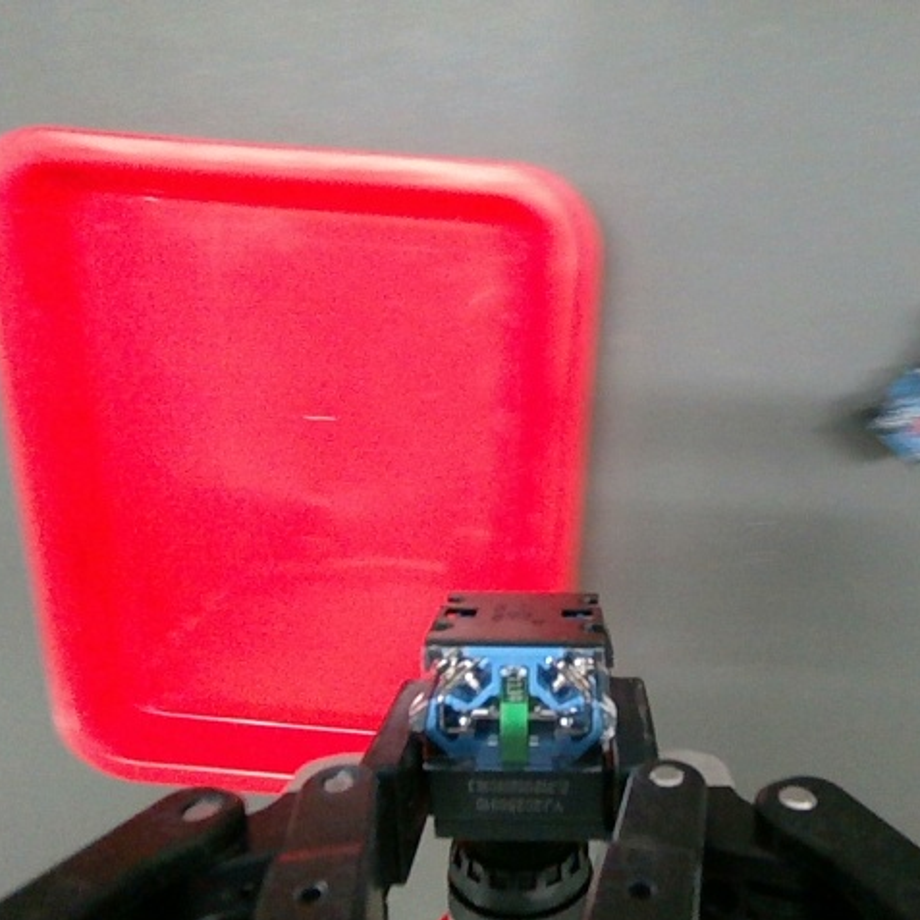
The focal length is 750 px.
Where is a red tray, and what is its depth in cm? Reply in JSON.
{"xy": [297, 371], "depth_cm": 36.3}
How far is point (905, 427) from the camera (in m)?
0.336
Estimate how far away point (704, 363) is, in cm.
35.8
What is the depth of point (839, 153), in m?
0.327
